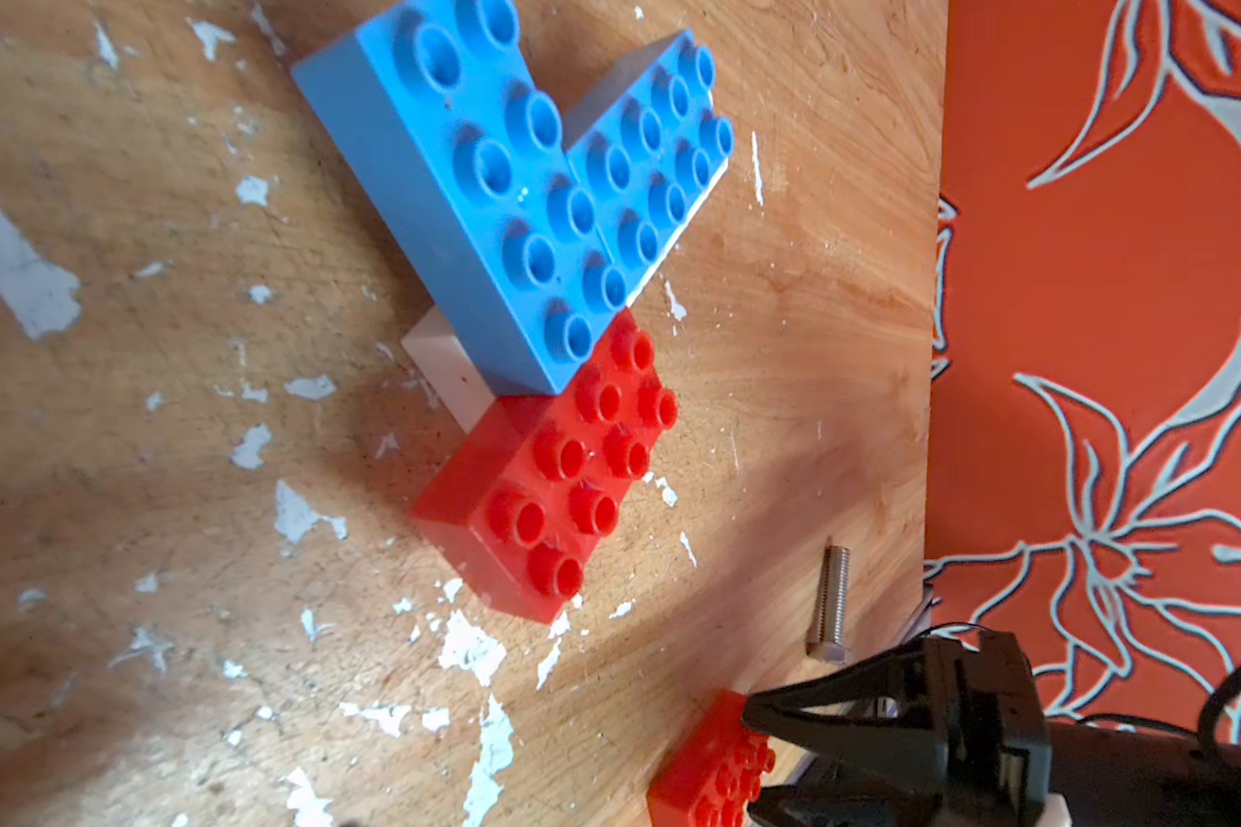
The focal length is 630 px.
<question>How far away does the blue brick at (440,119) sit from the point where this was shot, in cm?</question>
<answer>10.1cm</answer>
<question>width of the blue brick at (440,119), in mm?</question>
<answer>34mm</answer>
